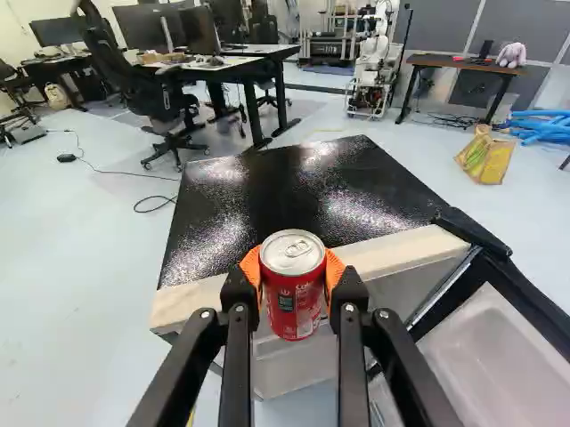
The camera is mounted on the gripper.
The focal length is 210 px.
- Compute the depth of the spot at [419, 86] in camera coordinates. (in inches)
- The depth is 107.7 in.
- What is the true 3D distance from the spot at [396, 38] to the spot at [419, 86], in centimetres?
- Around 67.4 cm.
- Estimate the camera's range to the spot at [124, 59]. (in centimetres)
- Roughly 143.6 cm.
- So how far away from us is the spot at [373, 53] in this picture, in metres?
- The camera is 2.270 m from the spot at [373, 53].
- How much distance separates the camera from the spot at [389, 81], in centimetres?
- About 254.5 cm from the camera.
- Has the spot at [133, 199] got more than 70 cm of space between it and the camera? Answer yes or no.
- Yes.
